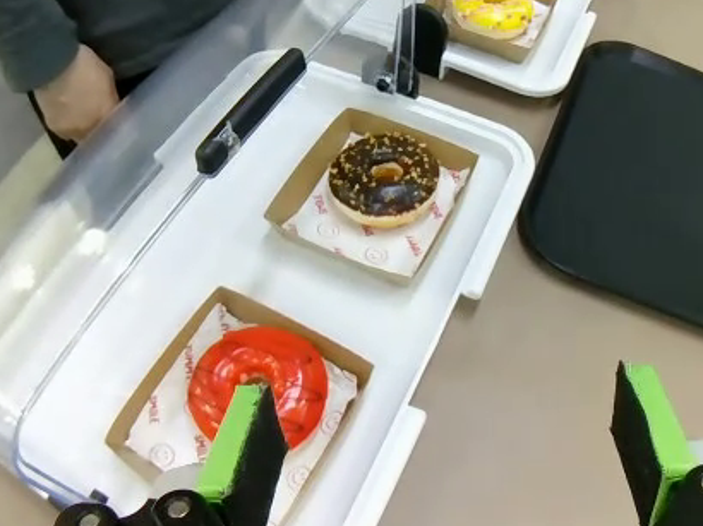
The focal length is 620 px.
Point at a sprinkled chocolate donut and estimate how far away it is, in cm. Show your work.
Location: (383, 177)
Edges: (330, 179), (438, 179)
Size in the image = 438 - 330 = 108 px
True size ~ 9.0 cm
Distance = focal length * true size / size in the image = 620 * 9.0 / 108 = 51.7 cm
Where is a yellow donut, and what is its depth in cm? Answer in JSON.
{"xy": [492, 5], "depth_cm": 68.3}
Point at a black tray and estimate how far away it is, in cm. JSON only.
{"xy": [657, 203], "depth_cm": 56.0}
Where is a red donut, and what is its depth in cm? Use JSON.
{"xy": [264, 355], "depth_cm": 40.0}
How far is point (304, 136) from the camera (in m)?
0.56
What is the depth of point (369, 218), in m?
0.49
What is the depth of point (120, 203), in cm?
47.0
